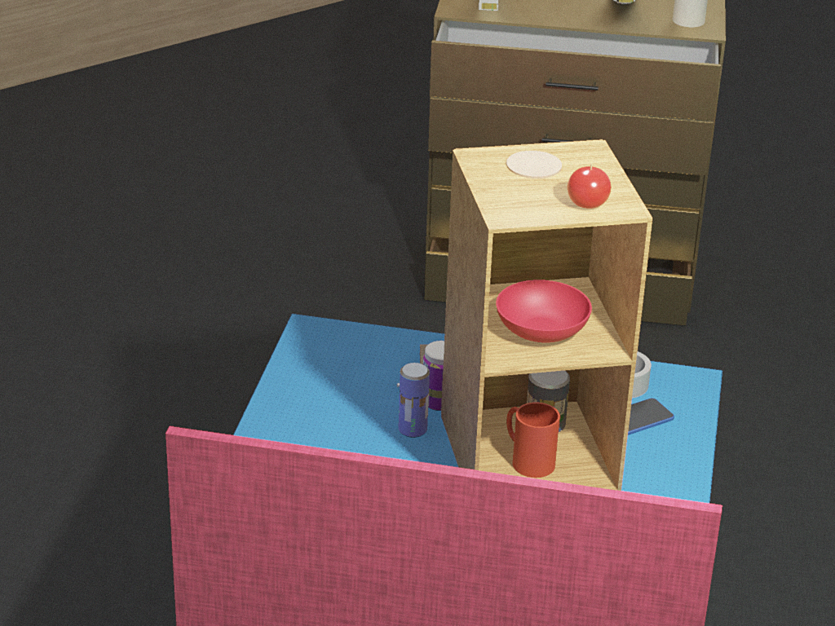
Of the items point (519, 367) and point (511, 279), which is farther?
point (511, 279)

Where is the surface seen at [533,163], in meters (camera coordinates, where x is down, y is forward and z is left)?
(-0.249, 3.012, -0.194)

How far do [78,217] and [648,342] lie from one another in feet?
5.94

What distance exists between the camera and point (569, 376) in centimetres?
327.1

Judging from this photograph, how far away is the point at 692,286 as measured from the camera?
5.17 m

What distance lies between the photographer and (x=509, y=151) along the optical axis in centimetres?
305.6

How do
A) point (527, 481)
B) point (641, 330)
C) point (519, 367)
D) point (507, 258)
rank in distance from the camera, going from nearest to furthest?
point (527, 481)
point (519, 367)
point (507, 258)
point (641, 330)

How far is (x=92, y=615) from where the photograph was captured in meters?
4.06

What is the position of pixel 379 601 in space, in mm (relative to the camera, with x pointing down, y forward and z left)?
(477, 2984, 63)

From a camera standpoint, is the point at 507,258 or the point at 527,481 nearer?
the point at 527,481

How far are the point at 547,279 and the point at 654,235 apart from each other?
1.92 m

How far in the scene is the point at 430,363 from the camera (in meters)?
3.31

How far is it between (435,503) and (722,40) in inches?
90.67

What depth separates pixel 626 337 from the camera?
3.04 metres

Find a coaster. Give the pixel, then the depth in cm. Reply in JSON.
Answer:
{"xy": [534, 165], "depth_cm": 300.8}

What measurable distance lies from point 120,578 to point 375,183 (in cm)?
202.3

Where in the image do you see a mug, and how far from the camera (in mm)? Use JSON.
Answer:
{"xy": [534, 438], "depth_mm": 3145}

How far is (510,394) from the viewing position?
3353 millimetres

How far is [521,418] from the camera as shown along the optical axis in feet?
10.49
